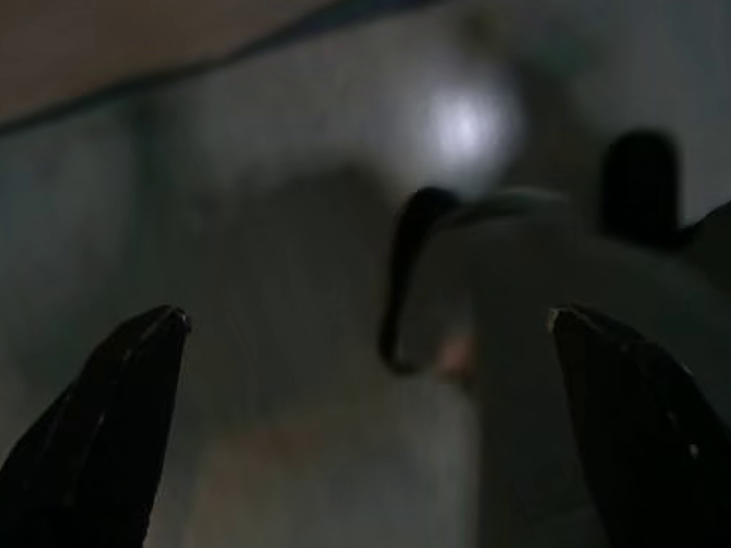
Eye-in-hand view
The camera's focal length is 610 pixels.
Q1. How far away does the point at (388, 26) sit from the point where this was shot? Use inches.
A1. approximately 22.0 in

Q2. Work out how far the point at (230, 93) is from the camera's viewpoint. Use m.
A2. approximately 0.569 m

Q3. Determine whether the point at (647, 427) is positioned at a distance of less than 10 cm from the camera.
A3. yes

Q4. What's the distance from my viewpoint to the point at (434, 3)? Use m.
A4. approximately 0.555 m

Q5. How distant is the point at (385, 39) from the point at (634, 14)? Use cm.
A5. approximately 22.8 cm

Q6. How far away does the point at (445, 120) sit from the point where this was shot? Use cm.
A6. approximately 58.4 cm

